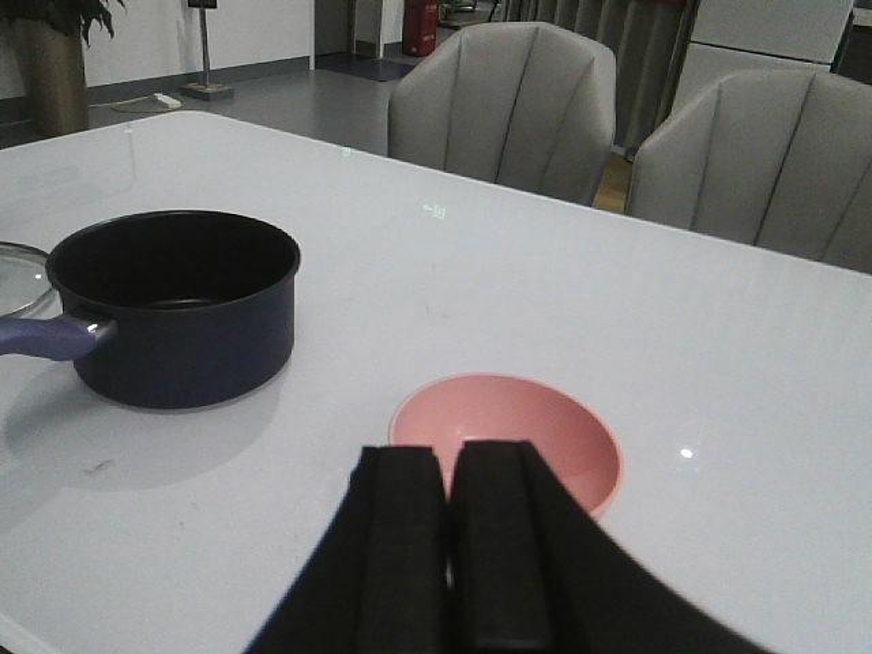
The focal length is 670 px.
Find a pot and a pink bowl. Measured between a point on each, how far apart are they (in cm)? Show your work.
Pot: pixel (177, 319), depth ≈ 43.2 cm
Pink bowl: pixel (455, 409), depth ≈ 44.0 cm
Offset across the image ≈ 18.8 cm
Depth offset = 44.0 − 43.2 = 0.8 cm
Total distance = √(offset across the image² + depth offset²) = √(18.8² + 0.8²) = 18.8 cm
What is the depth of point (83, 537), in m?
0.37
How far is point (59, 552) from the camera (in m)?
0.36
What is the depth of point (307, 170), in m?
0.95
